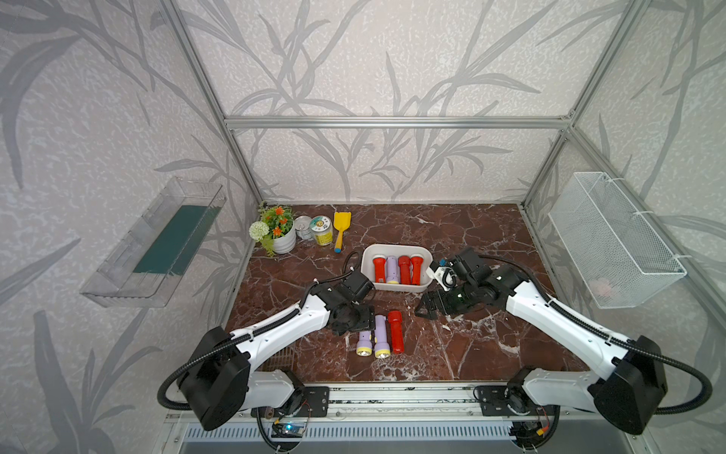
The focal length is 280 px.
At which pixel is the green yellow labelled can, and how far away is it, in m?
(321, 226), 1.044 m
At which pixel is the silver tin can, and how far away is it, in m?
(304, 229), 1.071 m
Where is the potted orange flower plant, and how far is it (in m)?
(276, 230), 0.969 m
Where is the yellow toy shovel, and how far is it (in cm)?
(342, 220), 116.1 cm
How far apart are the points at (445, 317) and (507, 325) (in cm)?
19.6
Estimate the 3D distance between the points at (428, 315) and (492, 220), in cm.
66.5
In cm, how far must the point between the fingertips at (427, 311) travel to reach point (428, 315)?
8.9
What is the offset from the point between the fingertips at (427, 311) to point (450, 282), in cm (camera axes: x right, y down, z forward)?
4.8, -9.1, -5.8
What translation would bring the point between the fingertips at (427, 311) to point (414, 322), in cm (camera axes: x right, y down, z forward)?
-2.3, 7.3, 13.0
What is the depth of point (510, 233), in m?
1.139
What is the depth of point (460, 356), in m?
0.834
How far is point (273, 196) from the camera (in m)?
1.248
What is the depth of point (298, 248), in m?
1.087
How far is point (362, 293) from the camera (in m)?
0.678
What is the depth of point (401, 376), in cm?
80.0
